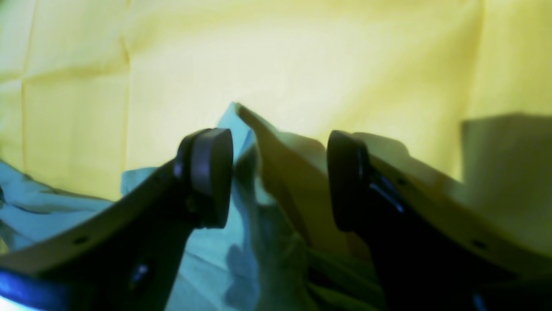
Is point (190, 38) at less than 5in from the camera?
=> no
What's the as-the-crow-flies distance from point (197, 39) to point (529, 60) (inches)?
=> 7.6
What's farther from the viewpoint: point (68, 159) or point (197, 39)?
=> point (68, 159)
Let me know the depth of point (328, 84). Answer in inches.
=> 5.4
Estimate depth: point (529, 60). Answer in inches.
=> 4.0
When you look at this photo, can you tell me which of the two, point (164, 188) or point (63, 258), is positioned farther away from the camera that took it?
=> point (164, 188)
